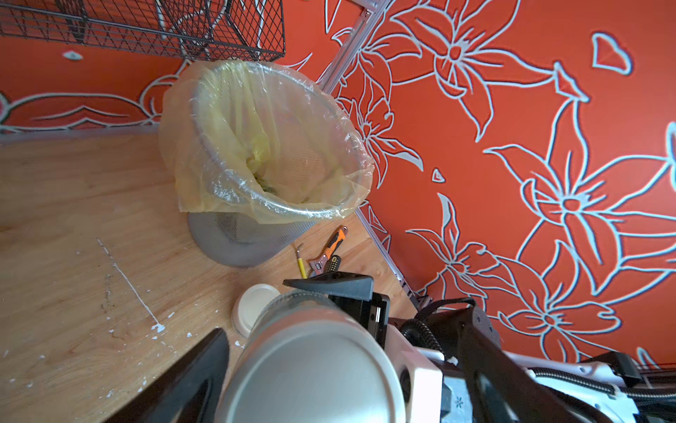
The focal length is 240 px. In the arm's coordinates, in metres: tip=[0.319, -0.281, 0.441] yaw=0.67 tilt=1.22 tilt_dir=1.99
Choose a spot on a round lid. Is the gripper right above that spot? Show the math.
Round lid: pixel (250, 304)
Spot straight below the gripper: (189, 390)
Offset right in the image ≈ 0.043 m
Offset up in the image ≈ 0.106 m
Image right, in the arm's axes = (cos(yaw), sin(yaw)) = (cos(0.67), sin(0.67)) = (0.784, 0.621)
Image up, in the arm's axes = (-sin(yaw), cos(yaw)) = (-0.621, 0.784)
Move = offset right × image right + offset up × image up = 0.043 × (0.784, 0.621) + 0.106 × (-0.621, 0.784) = (-0.032, 0.110) m
Goal = tip + move = (0.319, -0.281) + (-0.032, 0.110) = (0.287, -0.171) m
Length of the move = √((-0.032)² + 0.110²) = 0.115 m
Lined up (within 0.02 m)? 0.115 ≥ 0.02, so no
